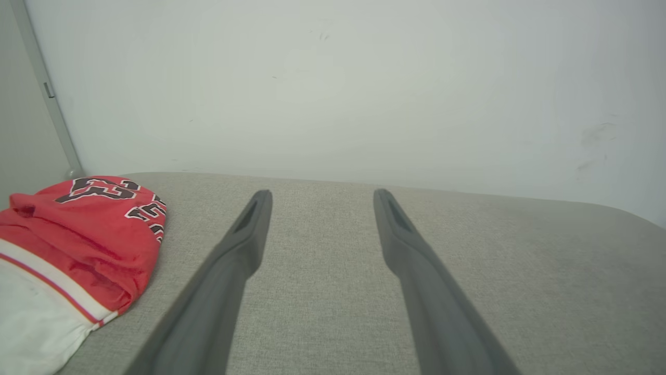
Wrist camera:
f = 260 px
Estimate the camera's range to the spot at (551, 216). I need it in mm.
442 millimetres
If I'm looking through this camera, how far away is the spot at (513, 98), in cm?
60.8 centimetres
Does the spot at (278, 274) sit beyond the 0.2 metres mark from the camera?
yep
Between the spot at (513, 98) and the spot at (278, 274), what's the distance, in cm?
67.6 centimetres
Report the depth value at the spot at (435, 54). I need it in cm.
56.6 centimetres
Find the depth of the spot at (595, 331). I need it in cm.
23.9 centimetres
